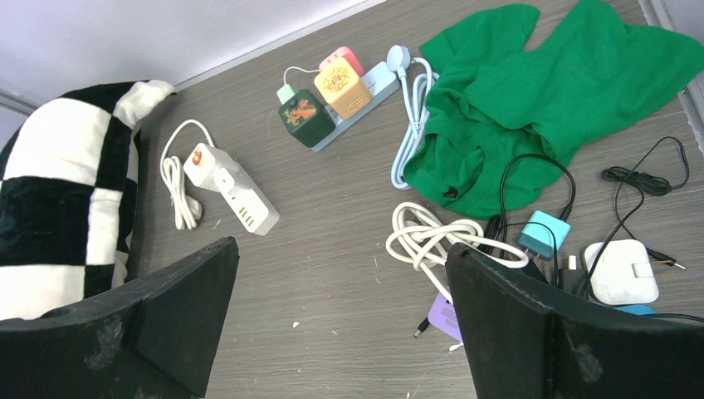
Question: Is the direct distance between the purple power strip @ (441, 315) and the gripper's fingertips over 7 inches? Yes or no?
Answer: Yes.

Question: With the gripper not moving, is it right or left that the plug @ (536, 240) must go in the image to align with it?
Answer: left

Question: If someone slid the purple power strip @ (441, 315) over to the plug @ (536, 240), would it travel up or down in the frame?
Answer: up

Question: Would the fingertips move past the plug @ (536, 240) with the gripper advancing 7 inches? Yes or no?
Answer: Yes.

